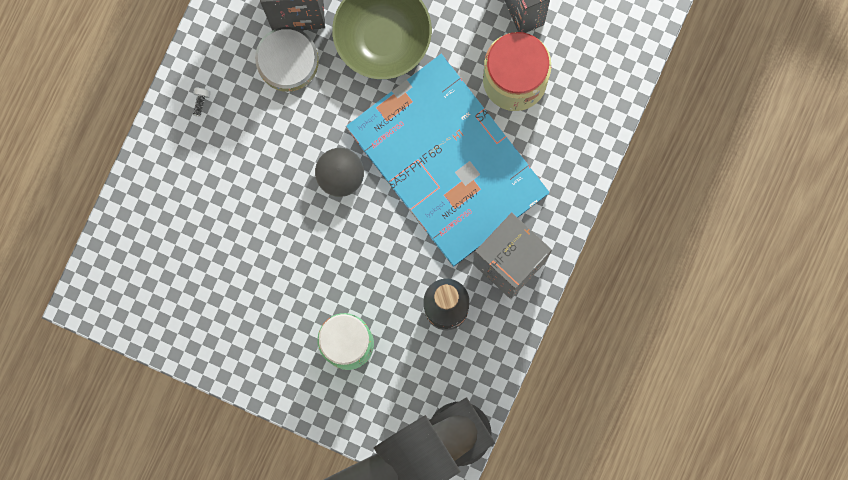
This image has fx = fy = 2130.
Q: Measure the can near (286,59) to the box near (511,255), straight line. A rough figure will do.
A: 0.4 metres
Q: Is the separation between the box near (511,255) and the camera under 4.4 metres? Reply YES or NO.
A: YES
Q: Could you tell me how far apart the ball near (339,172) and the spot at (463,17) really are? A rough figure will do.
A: 0.3 metres
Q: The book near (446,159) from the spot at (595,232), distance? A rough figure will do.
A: 0.8 metres
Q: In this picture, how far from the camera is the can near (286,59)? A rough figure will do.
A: 2.9 metres
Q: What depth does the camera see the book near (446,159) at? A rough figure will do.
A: 2.9 metres
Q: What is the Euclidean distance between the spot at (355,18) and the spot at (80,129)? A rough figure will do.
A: 0.9 metres
